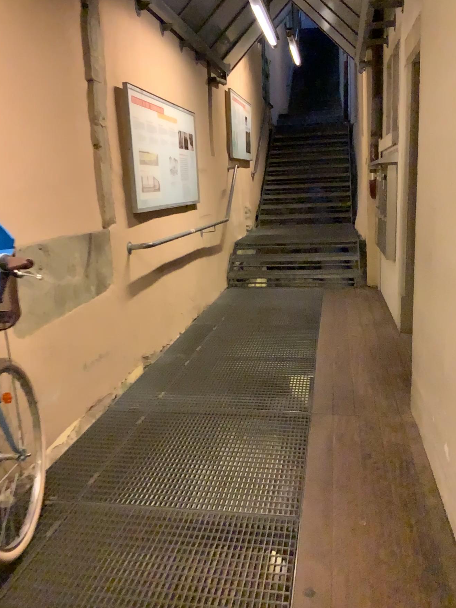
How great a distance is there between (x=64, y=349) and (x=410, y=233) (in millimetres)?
2996

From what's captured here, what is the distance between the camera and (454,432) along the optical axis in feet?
6.68

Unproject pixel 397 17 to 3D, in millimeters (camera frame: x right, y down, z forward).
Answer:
(1211, -2053, 3870)

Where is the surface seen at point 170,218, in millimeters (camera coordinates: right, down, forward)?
(-505, -752, 4786)

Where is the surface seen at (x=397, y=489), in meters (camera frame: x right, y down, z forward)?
(0.71, 0.77, 2.29)

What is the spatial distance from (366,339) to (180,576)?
2.92 metres

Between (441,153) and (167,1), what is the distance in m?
3.16

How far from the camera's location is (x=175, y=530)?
2106mm

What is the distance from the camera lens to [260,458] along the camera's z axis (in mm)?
2639

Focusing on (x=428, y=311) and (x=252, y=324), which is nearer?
(x=428, y=311)

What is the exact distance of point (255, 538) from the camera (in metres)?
2.05

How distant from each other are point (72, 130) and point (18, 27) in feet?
2.20

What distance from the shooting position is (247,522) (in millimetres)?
2141

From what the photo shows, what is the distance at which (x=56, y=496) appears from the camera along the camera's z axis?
7.69 feet

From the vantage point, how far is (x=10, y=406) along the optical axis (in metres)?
2.02

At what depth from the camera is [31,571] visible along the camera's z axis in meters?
1.91

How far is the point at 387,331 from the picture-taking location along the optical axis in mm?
4588

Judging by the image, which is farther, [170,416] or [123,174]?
[123,174]

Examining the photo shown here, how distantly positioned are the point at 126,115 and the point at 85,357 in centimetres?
177

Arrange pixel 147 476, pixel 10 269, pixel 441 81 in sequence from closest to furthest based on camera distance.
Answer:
pixel 10 269 → pixel 441 81 → pixel 147 476

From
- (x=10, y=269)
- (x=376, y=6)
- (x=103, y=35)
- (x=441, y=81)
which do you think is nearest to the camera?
(x=10, y=269)

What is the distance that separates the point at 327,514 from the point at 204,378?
1707 millimetres

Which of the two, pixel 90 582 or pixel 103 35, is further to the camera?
pixel 103 35
